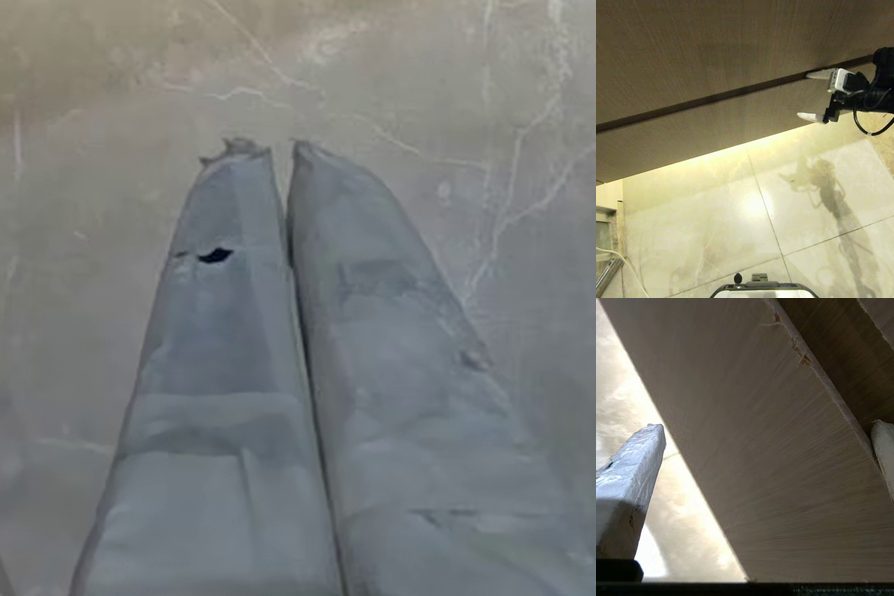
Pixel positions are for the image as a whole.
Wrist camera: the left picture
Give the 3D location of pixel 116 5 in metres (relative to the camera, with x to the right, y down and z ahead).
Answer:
(-0.105, -0.163, 0.697)

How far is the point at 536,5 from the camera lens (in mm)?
722

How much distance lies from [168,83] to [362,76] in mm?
107

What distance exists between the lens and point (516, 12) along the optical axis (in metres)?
0.720

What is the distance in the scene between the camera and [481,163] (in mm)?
699

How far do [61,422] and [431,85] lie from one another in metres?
0.274

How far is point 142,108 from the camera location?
686 millimetres

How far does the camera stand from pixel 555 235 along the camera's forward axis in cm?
69.4

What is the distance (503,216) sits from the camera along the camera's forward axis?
2.275 ft

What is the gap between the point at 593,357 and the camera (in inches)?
26.84

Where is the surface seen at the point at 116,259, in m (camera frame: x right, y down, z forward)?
(-0.100, -0.019, 0.665)

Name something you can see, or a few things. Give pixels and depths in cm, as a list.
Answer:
- marble floor [481,20]: 71.7 cm

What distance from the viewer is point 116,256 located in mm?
666
